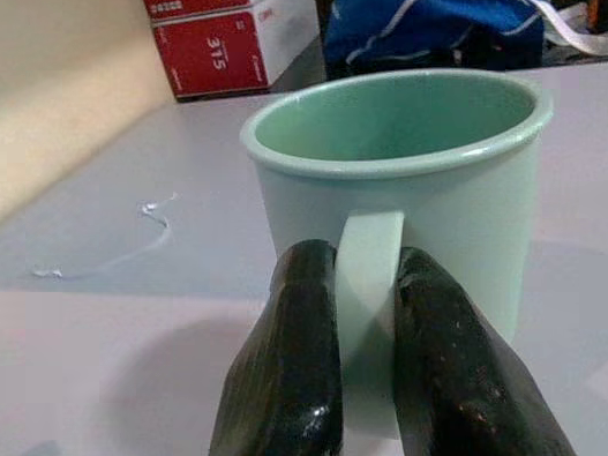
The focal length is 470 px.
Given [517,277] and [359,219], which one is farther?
[517,277]

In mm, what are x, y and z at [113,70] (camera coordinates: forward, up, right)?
(574, 189, -229)

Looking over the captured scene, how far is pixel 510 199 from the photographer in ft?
0.355

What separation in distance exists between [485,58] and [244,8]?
313mm

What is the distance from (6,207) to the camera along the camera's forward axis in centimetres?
44.4

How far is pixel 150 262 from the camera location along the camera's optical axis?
1.044ft

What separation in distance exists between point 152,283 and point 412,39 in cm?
47.4

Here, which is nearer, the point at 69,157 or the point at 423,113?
the point at 423,113

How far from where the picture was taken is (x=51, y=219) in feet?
1.353

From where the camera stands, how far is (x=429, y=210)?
96 mm

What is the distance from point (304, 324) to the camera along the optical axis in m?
0.064

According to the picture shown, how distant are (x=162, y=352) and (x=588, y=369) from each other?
19.6 centimetres

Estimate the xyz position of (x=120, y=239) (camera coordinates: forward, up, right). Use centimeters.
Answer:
(35.5, -0.9, -13.7)

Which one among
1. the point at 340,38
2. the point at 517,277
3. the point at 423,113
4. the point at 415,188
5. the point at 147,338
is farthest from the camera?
the point at 340,38

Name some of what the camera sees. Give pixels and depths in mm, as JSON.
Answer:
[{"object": "green mug", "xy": [400, 191], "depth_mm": 93}, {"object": "red boxes", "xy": [218, 17], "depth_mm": 612}]

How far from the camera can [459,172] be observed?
3.66 inches

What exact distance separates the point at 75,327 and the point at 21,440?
0.240 ft

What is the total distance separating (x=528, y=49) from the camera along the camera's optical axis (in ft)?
1.873
